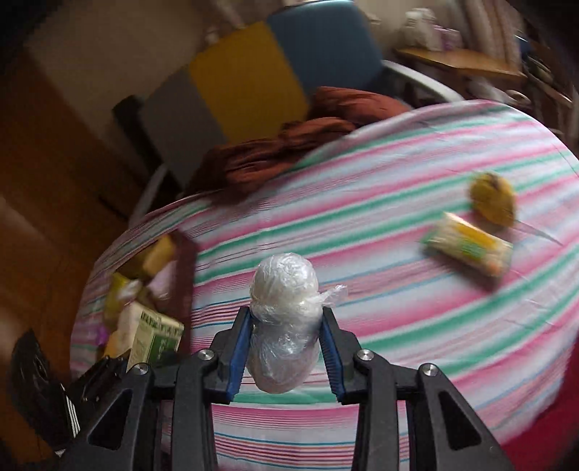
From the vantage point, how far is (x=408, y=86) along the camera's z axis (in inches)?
32.28

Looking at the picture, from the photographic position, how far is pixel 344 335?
0.089 m

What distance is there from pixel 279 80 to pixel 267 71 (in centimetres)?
6.3

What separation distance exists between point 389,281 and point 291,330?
0.168 metres

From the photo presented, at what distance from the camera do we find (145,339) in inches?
5.92

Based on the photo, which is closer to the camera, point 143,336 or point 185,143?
point 143,336

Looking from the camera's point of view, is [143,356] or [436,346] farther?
[436,346]

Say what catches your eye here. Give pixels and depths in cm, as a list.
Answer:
- yellow-green packet (470, 248): 18.0 cm

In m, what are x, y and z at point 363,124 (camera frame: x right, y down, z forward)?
(0.201, -0.327, 0.470)

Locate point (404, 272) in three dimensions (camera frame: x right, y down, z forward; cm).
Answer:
(13.5, 2.2, 22.4)

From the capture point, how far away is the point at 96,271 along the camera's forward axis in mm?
708

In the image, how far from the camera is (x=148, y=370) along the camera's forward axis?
6.2 centimetres

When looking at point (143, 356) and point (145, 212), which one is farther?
point (145, 212)

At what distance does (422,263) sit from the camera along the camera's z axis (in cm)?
21.9

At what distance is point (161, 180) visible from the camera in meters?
0.940

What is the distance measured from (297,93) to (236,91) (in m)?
0.249

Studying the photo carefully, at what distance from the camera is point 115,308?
1.324ft

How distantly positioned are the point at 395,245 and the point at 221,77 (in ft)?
3.010
